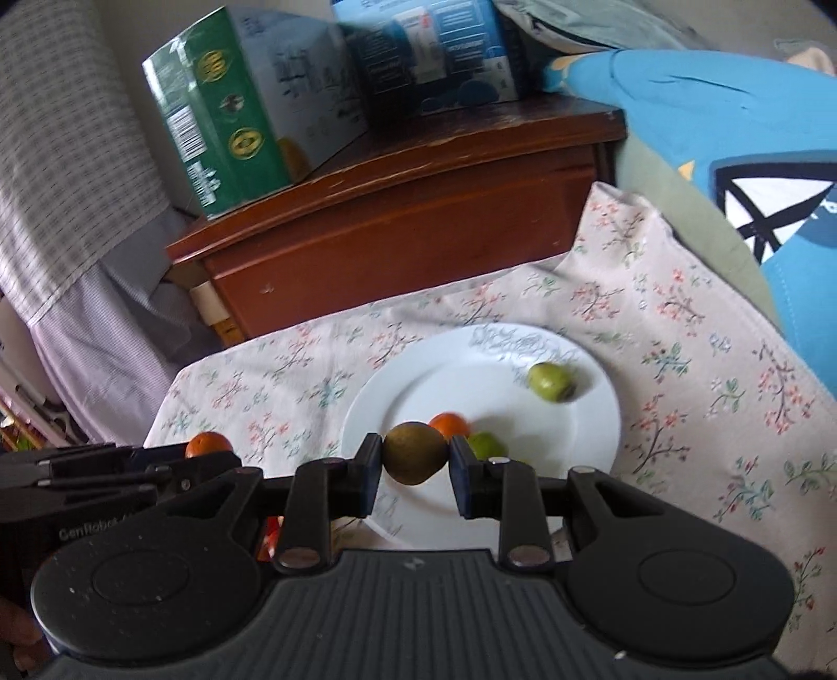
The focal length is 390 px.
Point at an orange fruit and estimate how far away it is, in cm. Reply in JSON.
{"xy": [207, 442], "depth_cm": 18.8}
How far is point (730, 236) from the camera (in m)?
0.17
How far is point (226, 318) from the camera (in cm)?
59.8
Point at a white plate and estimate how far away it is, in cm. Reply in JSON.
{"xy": [469, 371], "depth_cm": 32.2}
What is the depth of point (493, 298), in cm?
39.0
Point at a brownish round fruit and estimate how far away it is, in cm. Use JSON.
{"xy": [414, 454], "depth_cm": 13.5}
